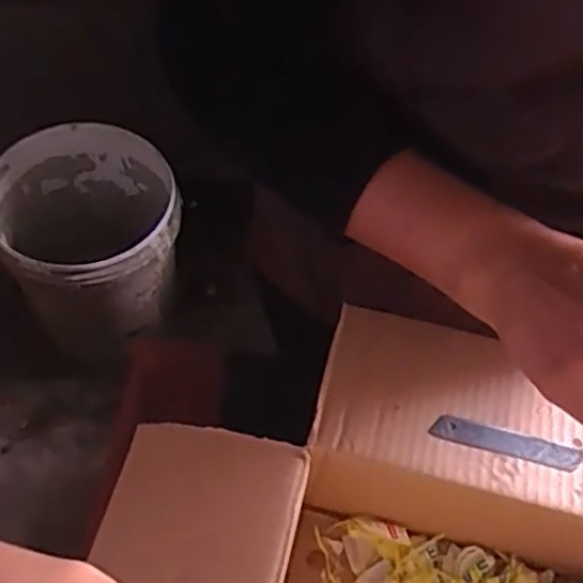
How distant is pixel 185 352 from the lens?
68.3 centimetres

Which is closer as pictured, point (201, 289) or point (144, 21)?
point (144, 21)

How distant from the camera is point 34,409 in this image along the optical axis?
51.69 inches

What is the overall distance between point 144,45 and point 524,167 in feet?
3.47

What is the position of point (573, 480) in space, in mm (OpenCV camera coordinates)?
(186, 125, 476)

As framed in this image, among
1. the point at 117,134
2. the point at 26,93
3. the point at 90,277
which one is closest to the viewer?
the point at 90,277

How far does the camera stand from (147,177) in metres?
1.26

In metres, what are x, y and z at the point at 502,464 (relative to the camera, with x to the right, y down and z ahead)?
(0.139, 0.114, 0.476)

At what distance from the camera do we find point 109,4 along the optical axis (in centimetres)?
105.3

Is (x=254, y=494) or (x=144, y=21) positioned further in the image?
(x=144, y=21)

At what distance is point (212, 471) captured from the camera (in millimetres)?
474

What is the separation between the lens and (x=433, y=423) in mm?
489

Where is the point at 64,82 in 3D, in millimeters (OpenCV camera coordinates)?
(-465, -428, 1483)

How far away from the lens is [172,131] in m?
1.54

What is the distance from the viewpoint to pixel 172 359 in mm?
681

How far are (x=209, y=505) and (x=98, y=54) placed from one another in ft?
3.67

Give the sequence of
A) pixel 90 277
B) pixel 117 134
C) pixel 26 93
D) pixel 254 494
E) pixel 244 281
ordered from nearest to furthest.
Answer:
pixel 254 494, pixel 90 277, pixel 117 134, pixel 244 281, pixel 26 93

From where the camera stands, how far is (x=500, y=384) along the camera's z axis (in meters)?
0.51

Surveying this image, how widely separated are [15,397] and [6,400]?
1.6 centimetres

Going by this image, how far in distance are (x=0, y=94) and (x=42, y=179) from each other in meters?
0.41

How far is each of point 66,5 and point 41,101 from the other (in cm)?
56.2

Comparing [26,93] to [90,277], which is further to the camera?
[26,93]

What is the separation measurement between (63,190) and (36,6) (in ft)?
1.18
